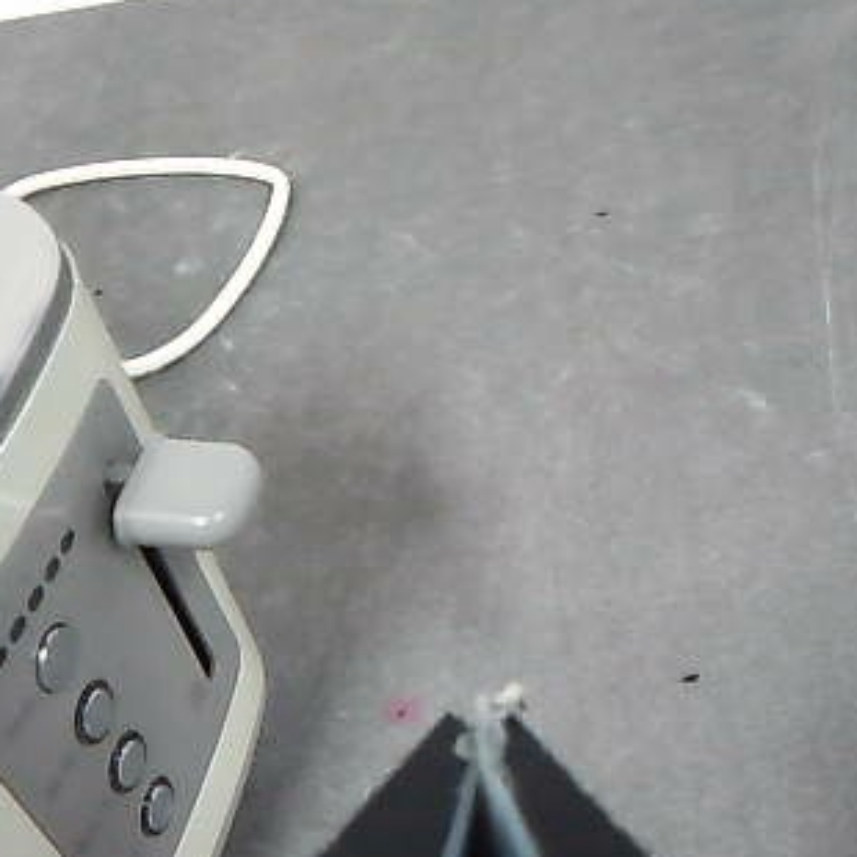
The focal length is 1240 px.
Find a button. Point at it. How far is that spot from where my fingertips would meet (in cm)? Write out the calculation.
Where the fingertips would meet: pixel (499, 737), depth ~ 13.4 cm
Button: pixel (56, 659), depth ~ 25.7 cm
Forward = object depth - fingertip depth = 25.7 - 13.4 = 12.3 cm
Right of the fingertips ~ -9.1 cm
Down from the fingertips ~ 0.8 cm
Total distance = sqrt(forward**2 + right**2 + down**2) = sqrt(12.3**2 + (-9.1)**2 + 0.8**2) = 15.3 cm
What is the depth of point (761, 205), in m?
0.527
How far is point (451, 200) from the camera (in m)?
0.561
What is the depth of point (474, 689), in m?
0.386
